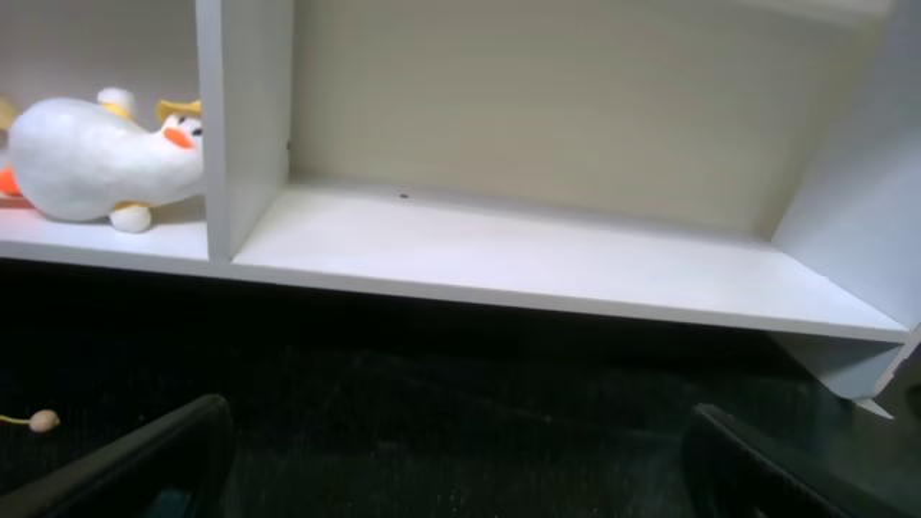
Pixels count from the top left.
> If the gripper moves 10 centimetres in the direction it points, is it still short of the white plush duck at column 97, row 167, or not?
yes
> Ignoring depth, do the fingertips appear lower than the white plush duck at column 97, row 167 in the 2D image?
yes
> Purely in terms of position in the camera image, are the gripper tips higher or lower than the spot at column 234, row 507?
higher
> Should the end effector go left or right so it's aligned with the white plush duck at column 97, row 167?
left
